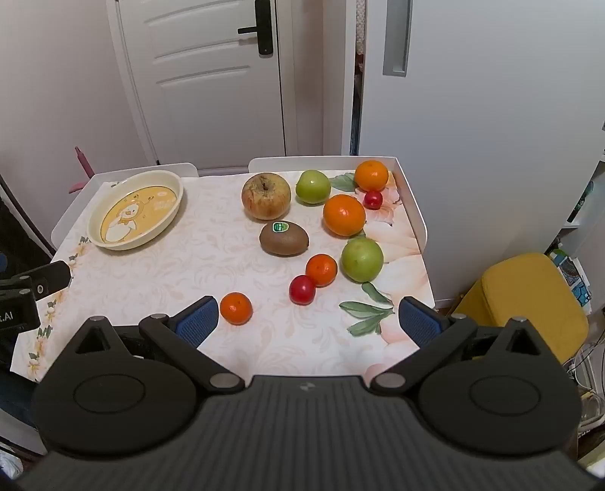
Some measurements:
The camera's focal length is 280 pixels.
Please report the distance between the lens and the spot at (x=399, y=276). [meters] Around 0.350 m
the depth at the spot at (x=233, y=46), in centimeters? Around 102.4 cm
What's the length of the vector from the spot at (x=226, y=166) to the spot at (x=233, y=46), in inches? Around 26.5 in
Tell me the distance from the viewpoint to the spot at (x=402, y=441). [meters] Around 0.038 m
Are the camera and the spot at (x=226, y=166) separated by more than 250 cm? Nope
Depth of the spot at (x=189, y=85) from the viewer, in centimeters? Around 114.3 cm
